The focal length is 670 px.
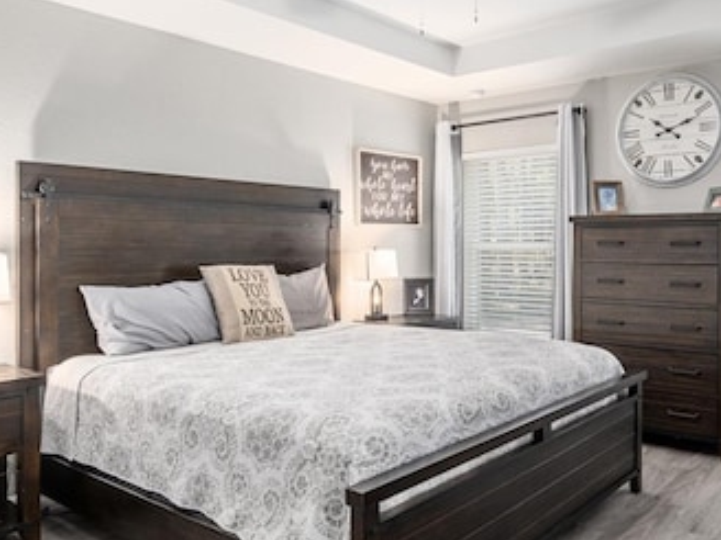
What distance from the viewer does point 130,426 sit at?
2.79m

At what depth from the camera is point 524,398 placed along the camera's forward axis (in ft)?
8.62

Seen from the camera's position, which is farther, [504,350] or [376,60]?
[376,60]

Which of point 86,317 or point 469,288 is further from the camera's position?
point 469,288

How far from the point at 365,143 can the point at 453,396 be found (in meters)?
3.20

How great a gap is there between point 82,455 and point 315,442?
1.47 m

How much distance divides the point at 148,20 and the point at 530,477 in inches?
123

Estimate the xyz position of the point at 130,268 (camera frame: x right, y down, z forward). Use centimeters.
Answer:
(-123, -1, 391)

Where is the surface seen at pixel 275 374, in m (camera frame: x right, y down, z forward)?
(-0.32, 0.42, 2.79)

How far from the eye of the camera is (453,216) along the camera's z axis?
559cm

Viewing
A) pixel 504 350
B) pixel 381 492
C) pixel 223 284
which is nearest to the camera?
pixel 381 492

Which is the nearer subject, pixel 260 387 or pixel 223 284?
pixel 260 387

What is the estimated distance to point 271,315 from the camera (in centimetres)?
394

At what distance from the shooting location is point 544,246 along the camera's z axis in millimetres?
5154

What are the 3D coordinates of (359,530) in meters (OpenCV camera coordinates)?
(0.01, 0.71, 1.86)

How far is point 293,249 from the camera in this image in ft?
15.4

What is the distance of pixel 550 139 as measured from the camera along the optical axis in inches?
200

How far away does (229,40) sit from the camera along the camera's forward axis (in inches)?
165

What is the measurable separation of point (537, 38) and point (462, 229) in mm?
1762

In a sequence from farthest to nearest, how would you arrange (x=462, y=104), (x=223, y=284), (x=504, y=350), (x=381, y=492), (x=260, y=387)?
1. (x=462, y=104)
2. (x=223, y=284)
3. (x=504, y=350)
4. (x=260, y=387)
5. (x=381, y=492)

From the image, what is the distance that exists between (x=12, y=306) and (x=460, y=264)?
3273 millimetres

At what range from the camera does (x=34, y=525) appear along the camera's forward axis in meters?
3.08

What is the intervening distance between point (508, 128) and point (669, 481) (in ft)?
9.76
